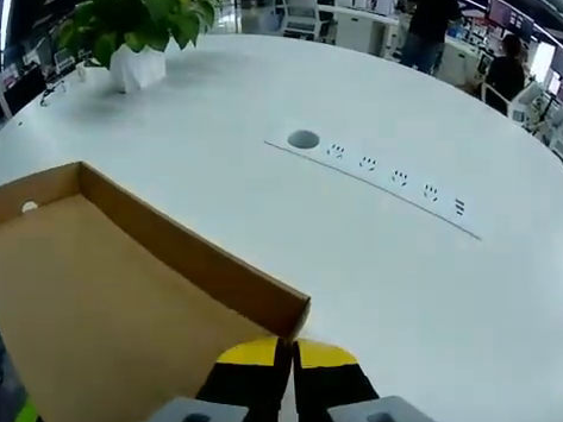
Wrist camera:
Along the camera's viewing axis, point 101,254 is 185 mm out.
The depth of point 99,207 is 220 mm.
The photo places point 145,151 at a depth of 308 mm.
